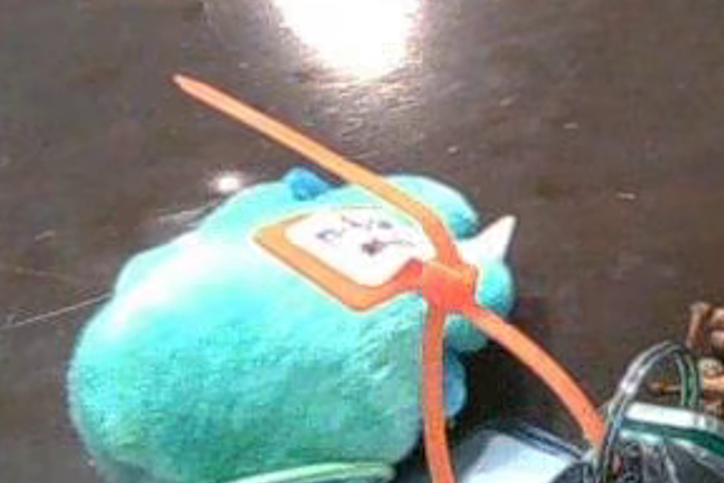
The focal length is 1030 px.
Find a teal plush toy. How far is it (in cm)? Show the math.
Position in the image: (237, 401)
Opposite edges: (105, 472), (368, 310)
Size in the image = √((368 − 105)² + (472 − 310)²) = 309 px
Actual size ≈ 5.5 cm
Depth = focal length × actual size / size in the image = 1030 × 5.5 / 309 = 18.3 cm
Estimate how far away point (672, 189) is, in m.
0.248
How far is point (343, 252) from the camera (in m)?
0.186
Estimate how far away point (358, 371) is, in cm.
18.3
